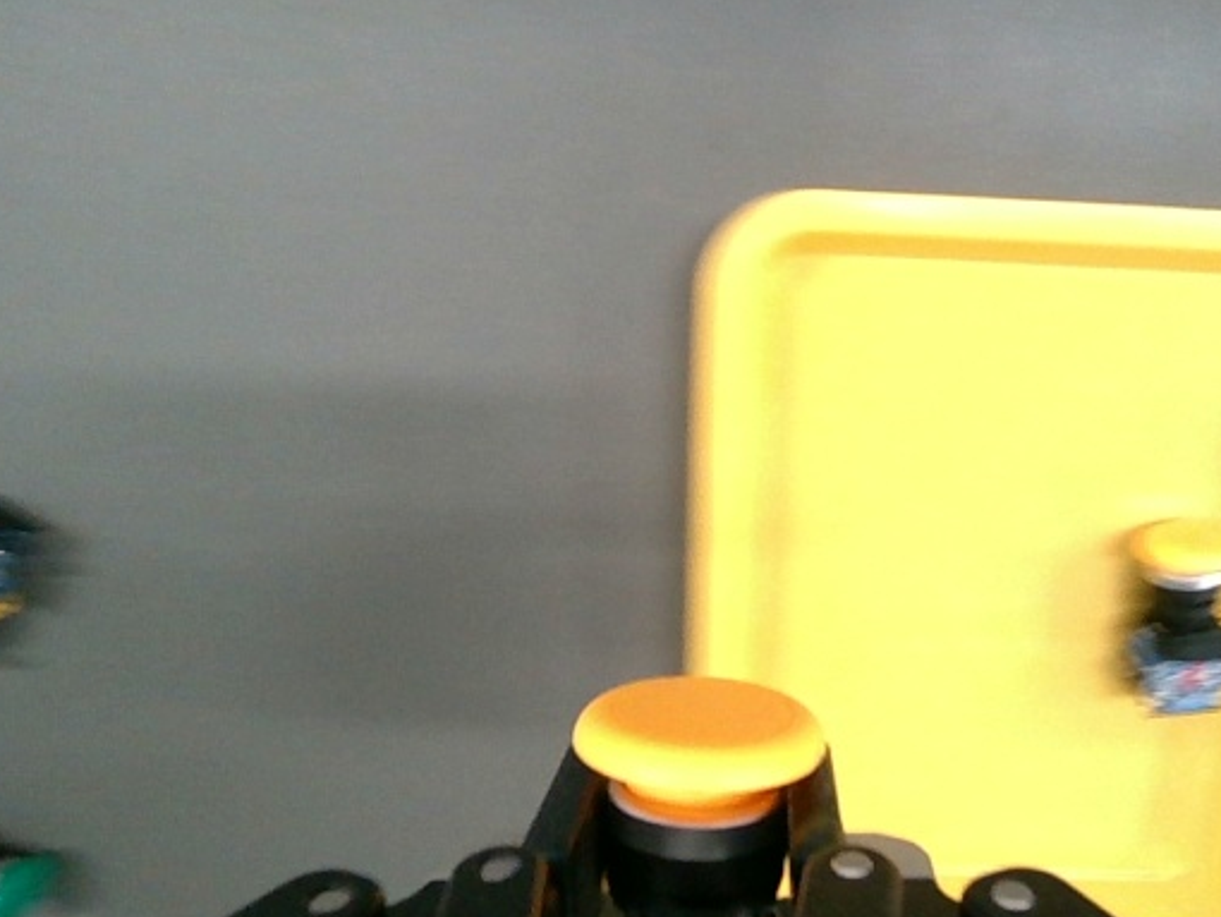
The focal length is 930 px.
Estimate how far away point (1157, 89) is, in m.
0.34
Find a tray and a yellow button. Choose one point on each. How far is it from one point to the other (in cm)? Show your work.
Tray: at (954, 389), depth ≈ 37.3 cm
Yellow button: at (693, 743), depth ≈ 13.7 cm
Offset across the image ≈ 12.0 cm
Depth offset = 37.3 − 13.7 = 23.6 cm
Distance = √(offset across the image² + depth offset²) = √(12.0² + 23.6²) = 26.5 cm
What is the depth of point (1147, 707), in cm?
41.7
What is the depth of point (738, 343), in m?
0.34
